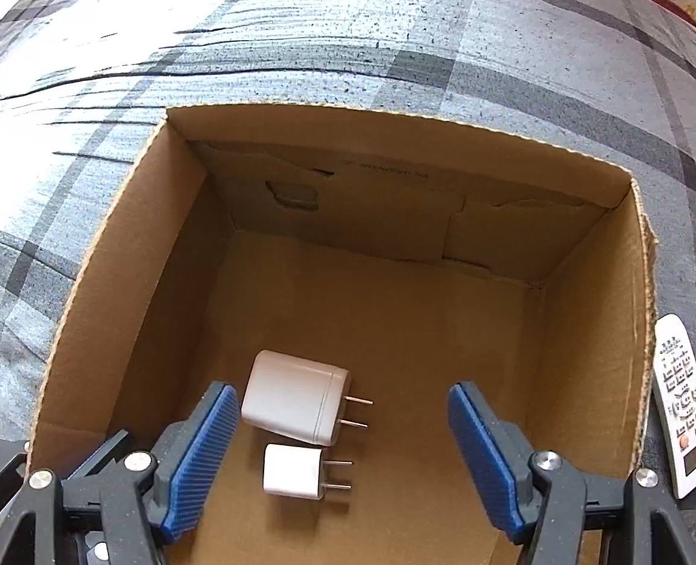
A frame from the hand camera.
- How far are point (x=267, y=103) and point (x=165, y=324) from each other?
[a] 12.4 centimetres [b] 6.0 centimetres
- a
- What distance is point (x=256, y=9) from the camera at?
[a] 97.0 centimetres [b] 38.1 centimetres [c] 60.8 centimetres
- b
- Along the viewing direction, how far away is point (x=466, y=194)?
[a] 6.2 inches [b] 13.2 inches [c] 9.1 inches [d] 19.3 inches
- a
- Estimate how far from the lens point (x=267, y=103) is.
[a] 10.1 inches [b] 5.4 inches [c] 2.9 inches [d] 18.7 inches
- b
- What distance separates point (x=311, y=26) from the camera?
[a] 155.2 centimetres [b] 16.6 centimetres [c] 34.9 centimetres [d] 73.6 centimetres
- c
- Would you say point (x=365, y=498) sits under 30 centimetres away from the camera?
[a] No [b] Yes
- b
